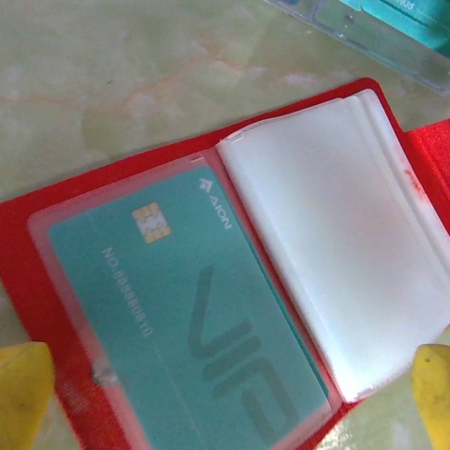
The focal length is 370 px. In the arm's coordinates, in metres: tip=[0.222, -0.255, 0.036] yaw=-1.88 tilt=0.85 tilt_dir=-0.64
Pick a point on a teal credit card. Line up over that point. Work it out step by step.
Teal credit card: at (199, 309)
Spot straight below the gripper: (211, 338)
Gap right in the image ≈ -0.005 m
Gap up in the image ≈ 0.008 m
Image right, in the arm's axes = (cos(yaw), sin(yaw)) = (cos(-1.88), sin(-1.88)) = (-0.304, -0.953)
Image up, in the arm's axes = (-sin(yaw), cos(yaw)) = (0.953, -0.304)
Move = gap right × image right + gap up × image up = -0.005 × (-0.304, -0.953) + 0.008 × (0.953, -0.304) = (0.009, 0.002) m
Goal = tip + move = (0.222, -0.255) + (0.009, 0.002) = (0.231, -0.253) m
Length of the move = √(0.009² + 0.002²) = 0.009 m
Lined up before moving (within 0.02 m)? 0.009 < 0.02, so yes
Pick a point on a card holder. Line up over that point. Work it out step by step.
Card holder: at (21, 244)
Spot straight below the gripper: (211, 338)
Gap right in the image ≈ -0.056 m
Gap up in the image ≈ 0.024 m
Image right, in the arm's axes = (cos(yaw), sin(yaw)) = (cos(-1.88), sin(-1.88)) = (-0.304, -0.953)
Image up, in the arm's axes = (-sin(yaw), cos(yaw)) = (0.953, -0.304)
Move = gap right × image right + gap up × image up = -0.056 × (-0.304, -0.953) + 0.024 × (0.953, -0.304) = (0.040, 0.046) m
Goal = tip + move = (0.222, -0.255) + (0.040, 0.046) = (0.262, -0.209) m
Length of the move = √(0.040² + 0.046²) = 0.061 m
Lined up before moving (within 0.02 m)? 0.061 ≥ 0.02, so no
